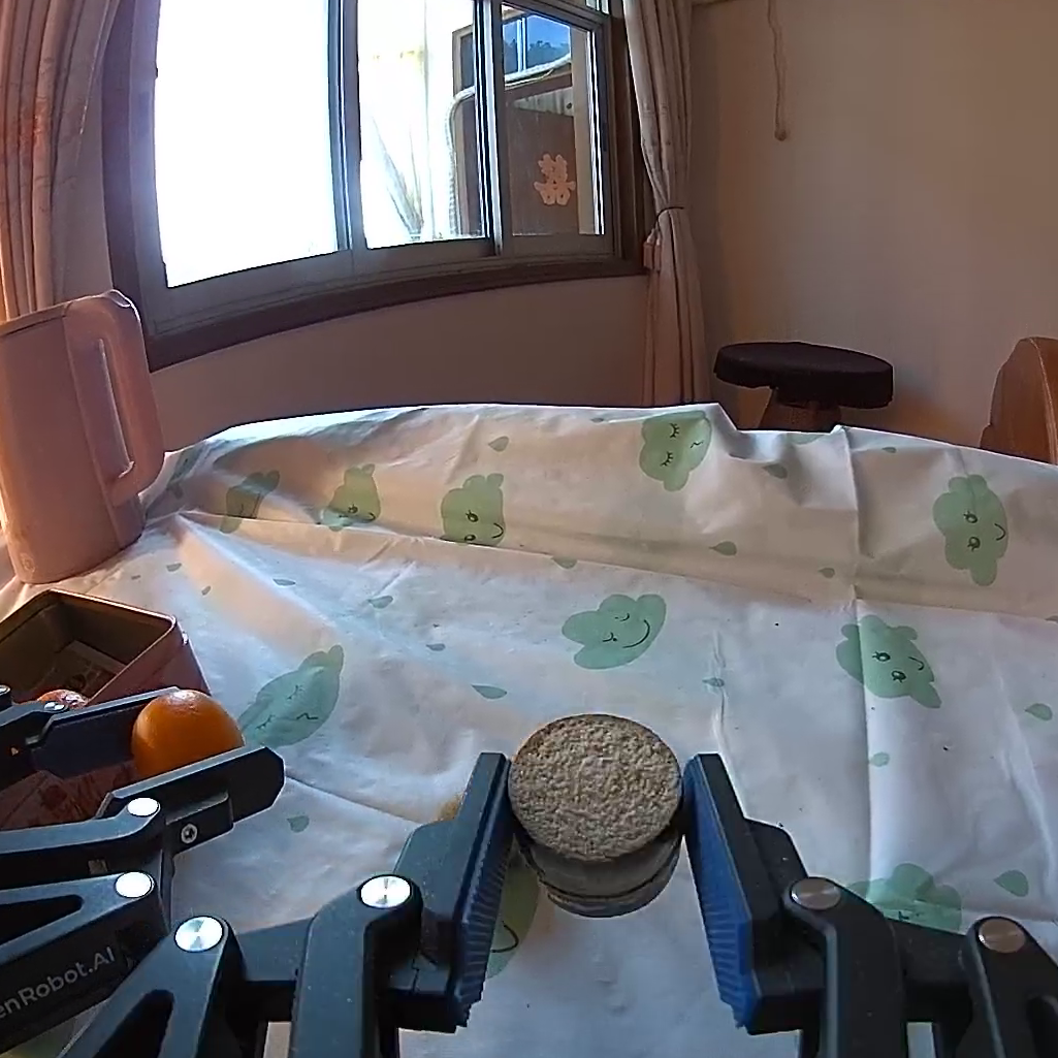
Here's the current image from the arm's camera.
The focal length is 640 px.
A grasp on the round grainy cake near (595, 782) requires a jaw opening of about 1.2 inches.
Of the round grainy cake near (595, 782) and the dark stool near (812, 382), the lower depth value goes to the round grainy cake.
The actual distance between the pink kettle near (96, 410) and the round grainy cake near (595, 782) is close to 19.6 inches.
